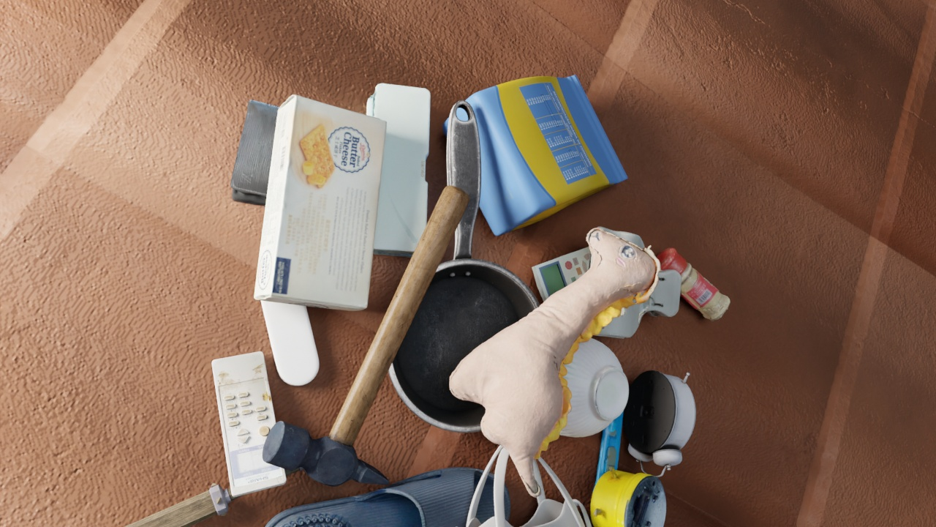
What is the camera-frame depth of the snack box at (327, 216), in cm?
70.1
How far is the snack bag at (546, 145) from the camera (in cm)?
81.6
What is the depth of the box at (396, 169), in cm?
76.8
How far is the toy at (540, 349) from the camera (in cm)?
70.7
